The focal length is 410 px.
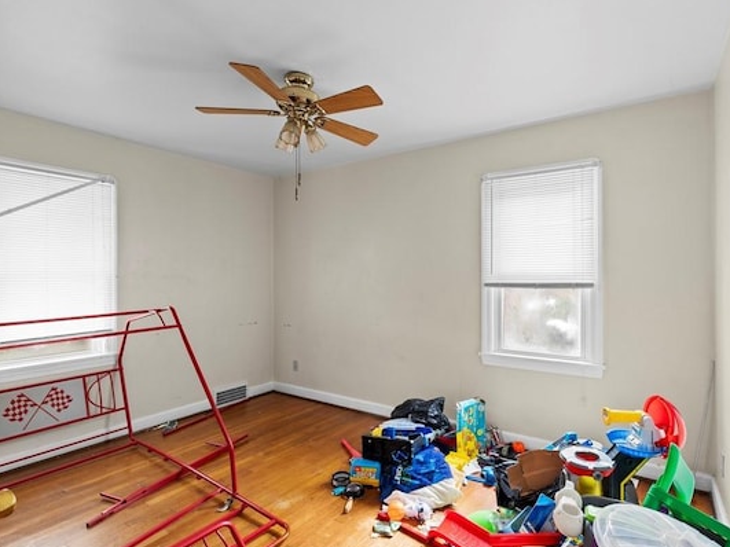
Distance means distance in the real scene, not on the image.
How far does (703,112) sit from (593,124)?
597 mm

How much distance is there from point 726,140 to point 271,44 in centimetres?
230

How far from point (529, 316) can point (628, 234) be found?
0.88 m

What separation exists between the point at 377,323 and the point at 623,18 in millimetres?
2877

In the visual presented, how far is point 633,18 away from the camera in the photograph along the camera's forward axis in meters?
1.83

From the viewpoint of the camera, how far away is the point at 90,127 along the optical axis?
315 cm

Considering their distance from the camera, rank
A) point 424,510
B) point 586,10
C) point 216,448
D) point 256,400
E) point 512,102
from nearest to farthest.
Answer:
point 586,10 < point 424,510 < point 512,102 < point 216,448 < point 256,400

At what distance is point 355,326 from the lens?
13.5ft

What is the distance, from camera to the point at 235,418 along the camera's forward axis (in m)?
3.87

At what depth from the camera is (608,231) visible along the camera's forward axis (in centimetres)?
279

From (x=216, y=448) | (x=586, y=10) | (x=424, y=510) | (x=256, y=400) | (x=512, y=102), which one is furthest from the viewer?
(x=256, y=400)

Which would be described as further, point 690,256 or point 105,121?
point 105,121

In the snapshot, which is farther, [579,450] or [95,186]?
[95,186]

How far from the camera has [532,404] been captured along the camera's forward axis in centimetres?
308

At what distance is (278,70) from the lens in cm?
227

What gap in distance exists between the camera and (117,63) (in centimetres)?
222

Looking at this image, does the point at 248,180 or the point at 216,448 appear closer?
the point at 216,448

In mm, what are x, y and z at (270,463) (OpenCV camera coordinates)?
(-686, 1380, 2938)

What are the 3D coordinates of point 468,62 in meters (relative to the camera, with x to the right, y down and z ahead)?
(0.55, -1.13, 2.19)

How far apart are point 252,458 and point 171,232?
7.01 feet

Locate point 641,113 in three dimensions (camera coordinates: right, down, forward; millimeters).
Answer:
(1817, -1051, 2678)

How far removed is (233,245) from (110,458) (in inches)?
85.7

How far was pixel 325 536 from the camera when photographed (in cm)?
211
